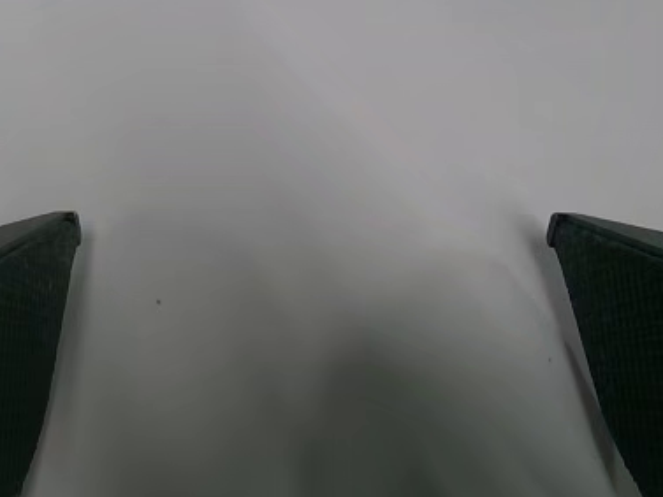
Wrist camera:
Work out how far the spot at pixel 607,480 is from the camera's viewpoint. Answer in cm.
Answer: 9.7cm.
What's the z-distance of the spot at pixel 152,169 from the camera, in cm?
Answer: 11.9cm.
Check whether the distance from the camera to the spot at pixel 178,348 is below 7cm. (yes/no)
Answer: No.
Let me know the depth of the spot at pixel 129,167. Answer in cm.
Answer: 11.9cm.
the depth at the spot at pixel 519,260, in cm?
Answer: 11.6cm.
How far from the camera would you say the spot at pixel 591,390 is, in cm?
Answer: 10.0cm.
How far into the scene is the spot at pixel 368,253, counting from the camera, in cm?
Answer: 11.3cm.
